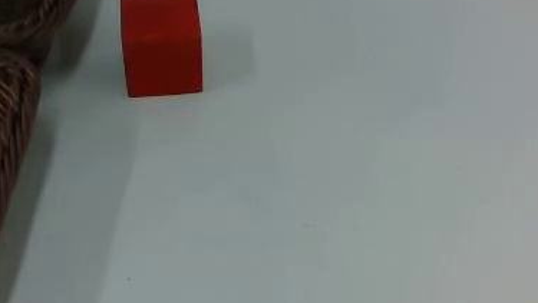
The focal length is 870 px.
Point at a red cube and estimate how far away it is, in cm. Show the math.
Pixel: (162, 39)
Endpoints: (123, 45), (201, 40)
Apparent size = sqrt((201 - 123)**2 + (45 - 40)**2) = 78 px
Physical size ~ 4.9 cm
Distance = focal length * physical size / apparent size = 870 * 4.9 / 78 = 54.7 cm
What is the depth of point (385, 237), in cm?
49.4
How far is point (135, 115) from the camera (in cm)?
56.4
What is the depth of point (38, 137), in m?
0.553
